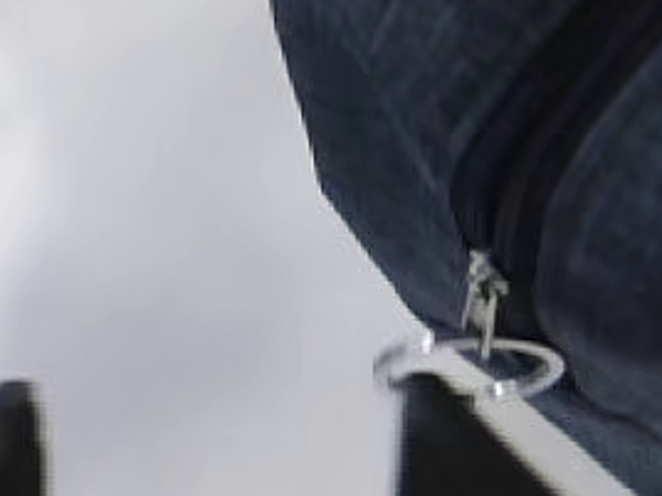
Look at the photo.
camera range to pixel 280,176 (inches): 15.0
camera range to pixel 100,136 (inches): 16.7
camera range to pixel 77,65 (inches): 17.6
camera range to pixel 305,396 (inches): 13.6
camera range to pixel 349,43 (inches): 6.8
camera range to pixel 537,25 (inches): 6.1
